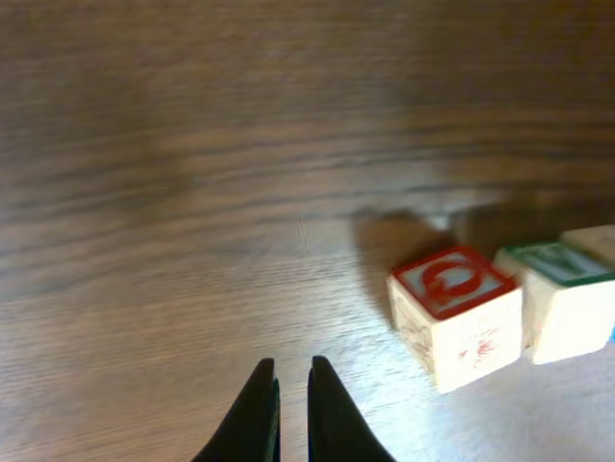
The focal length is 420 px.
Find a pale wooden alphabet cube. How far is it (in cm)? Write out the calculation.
Location: (454, 299)
Endpoints: (434, 255), (487, 373)
Size in pixels = √((487 − 434)² + (373 − 255)²) = 129 px
Physical size ≈ 4.1 cm
Distance = focal length × physical size / size in pixels = 420 × 4.1 / 129 = 13.3 cm
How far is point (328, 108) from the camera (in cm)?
11.3
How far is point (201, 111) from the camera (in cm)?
10.4
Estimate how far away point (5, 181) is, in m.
0.10
